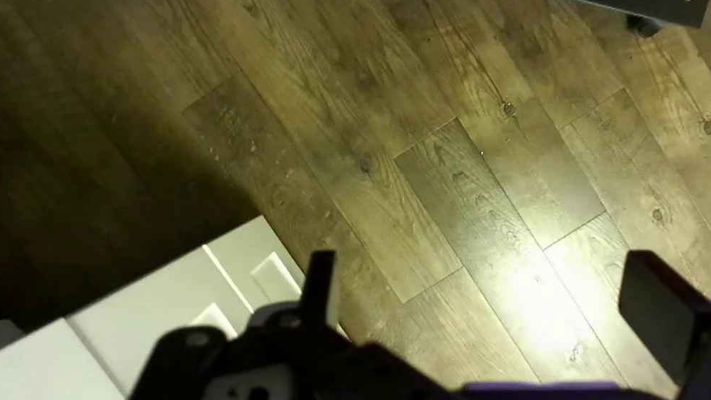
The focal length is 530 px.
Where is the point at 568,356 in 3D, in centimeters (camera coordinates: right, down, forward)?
(47.3, 34.8, 113.1)

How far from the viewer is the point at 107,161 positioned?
1.16 m

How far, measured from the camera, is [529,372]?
1.14m

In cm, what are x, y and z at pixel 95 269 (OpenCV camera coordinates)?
(-56.8, 15.5, 118.3)

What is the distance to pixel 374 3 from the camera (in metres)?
1.09

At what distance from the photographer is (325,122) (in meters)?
1.12

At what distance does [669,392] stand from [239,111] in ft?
3.69

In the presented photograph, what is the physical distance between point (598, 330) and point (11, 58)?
54.19 inches

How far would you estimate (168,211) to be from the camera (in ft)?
3.80

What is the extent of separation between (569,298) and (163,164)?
92.2 cm

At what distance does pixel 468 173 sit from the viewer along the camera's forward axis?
1.11 m

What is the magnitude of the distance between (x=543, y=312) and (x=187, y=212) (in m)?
0.81

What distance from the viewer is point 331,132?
1123 millimetres

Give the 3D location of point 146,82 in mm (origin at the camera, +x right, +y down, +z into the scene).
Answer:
(-433, -245, 1134)

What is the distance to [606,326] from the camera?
1.12 m

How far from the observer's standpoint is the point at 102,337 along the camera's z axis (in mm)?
460

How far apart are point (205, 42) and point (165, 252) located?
45.5 cm

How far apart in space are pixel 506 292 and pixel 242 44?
76.9 centimetres
